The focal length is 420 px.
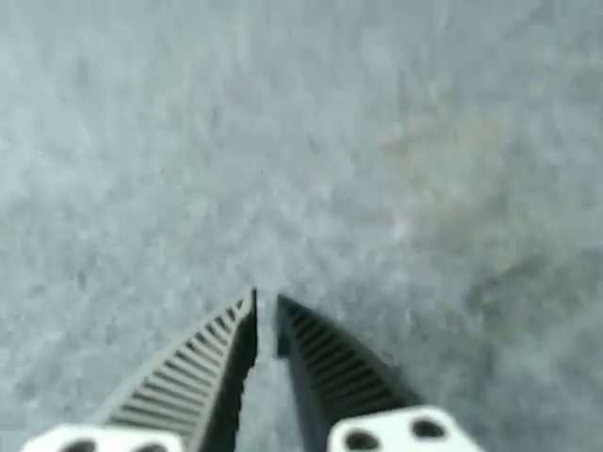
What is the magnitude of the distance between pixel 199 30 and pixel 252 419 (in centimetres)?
22.6

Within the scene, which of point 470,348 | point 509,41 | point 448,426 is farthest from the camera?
point 509,41

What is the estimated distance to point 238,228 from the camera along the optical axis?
0.639ft

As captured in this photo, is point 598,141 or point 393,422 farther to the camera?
point 598,141

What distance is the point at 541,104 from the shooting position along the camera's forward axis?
204 mm

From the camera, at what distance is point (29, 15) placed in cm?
30.2

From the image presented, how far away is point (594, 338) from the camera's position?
0.503ft

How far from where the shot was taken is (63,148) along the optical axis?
0.235 m

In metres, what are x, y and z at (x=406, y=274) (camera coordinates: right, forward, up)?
(0.043, 0.174, -0.019)

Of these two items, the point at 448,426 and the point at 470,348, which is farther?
the point at 470,348

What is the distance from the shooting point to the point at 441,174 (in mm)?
193

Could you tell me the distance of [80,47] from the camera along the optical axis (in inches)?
10.83

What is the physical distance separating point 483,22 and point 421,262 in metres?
0.151

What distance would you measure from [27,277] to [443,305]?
0.186 metres

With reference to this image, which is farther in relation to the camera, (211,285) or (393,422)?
(211,285)

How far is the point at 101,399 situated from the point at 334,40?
215 millimetres

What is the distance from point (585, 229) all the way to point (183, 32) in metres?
0.243

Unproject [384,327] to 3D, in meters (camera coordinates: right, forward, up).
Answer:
(0.033, 0.165, -0.039)

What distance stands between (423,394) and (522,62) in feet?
0.568

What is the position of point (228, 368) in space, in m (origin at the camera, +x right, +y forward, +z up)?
(-0.016, 0.093, -0.031)

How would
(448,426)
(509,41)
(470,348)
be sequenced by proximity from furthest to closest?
(509,41), (470,348), (448,426)

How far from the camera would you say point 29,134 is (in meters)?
0.244

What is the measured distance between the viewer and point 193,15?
0.896 feet
